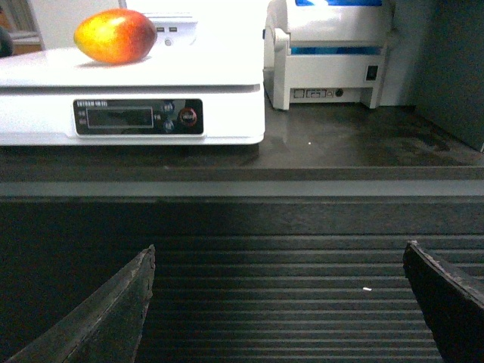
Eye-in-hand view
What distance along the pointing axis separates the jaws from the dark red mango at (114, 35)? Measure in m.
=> Around 0.290m forward.
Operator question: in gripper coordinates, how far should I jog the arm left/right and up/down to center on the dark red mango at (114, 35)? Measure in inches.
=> Move 6.2in left and 1.9in up.
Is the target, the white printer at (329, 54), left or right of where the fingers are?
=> I'm going with right.
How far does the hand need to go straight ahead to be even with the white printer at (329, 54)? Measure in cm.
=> Around 41.8cm forward.
